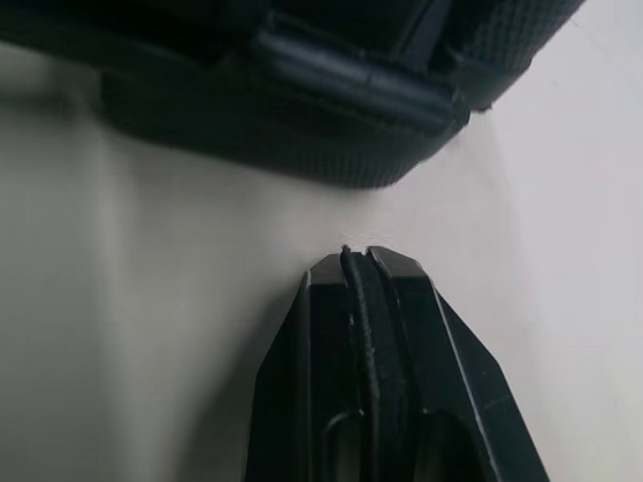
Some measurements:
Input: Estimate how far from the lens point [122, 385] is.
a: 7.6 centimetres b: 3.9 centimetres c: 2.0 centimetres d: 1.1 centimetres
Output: a
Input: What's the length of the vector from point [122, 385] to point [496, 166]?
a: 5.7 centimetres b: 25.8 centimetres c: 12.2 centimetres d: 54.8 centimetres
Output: c
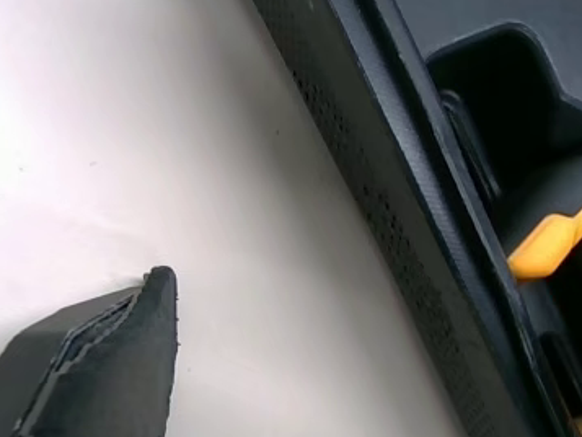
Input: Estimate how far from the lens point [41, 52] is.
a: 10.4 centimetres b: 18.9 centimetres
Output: a
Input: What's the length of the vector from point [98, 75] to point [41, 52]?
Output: 0.9 centimetres.
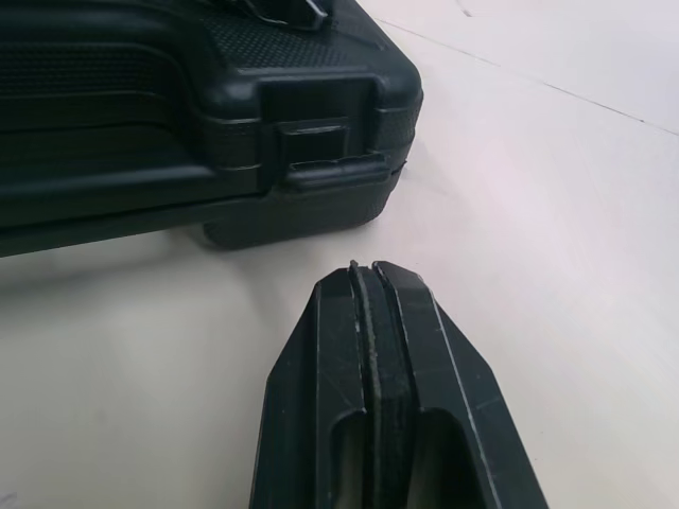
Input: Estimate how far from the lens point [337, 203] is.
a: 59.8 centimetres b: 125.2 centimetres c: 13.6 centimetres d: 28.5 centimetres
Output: c
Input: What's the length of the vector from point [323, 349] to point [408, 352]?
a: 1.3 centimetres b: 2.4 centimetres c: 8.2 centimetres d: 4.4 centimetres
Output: a
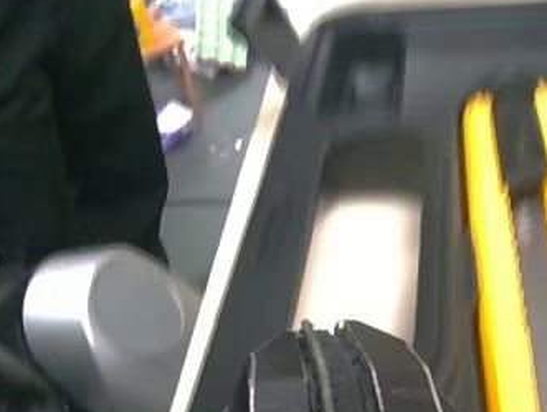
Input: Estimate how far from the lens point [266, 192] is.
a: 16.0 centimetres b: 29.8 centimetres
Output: a
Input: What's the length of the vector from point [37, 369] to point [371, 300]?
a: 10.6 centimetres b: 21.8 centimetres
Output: b
